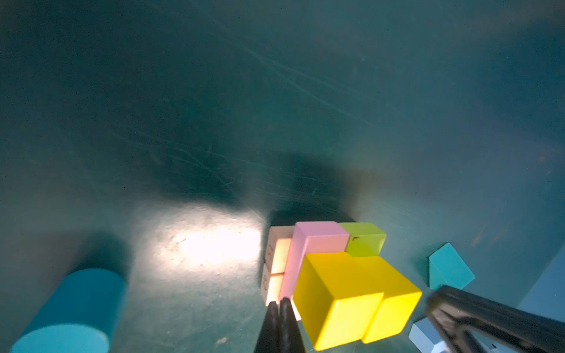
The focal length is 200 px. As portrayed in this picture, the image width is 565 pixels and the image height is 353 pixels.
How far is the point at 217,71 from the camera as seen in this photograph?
3.44 inches

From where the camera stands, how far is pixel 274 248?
11.9 cm

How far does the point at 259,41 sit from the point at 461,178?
204 mm

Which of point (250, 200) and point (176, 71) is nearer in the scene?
point (176, 71)

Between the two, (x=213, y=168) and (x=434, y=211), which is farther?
(x=434, y=211)

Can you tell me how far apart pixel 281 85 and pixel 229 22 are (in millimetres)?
31

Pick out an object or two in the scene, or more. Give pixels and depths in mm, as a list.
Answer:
- pink slab [318,237]: 105 mm

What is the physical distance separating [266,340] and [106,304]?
81 millimetres

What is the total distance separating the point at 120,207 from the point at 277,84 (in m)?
0.094

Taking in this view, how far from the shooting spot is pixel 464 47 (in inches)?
4.99

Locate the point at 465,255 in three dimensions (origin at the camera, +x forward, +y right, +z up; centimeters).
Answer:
(24.4, 23.1, -6.7)

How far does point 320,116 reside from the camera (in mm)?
112

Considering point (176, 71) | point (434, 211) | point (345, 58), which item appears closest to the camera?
point (176, 71)

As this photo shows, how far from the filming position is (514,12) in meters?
0.129

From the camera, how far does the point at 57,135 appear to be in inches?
3.04

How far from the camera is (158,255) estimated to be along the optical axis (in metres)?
0.110

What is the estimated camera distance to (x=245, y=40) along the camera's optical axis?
0.284ft

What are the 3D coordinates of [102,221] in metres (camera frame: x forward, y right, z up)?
(0.094, -0.084, -0.011)
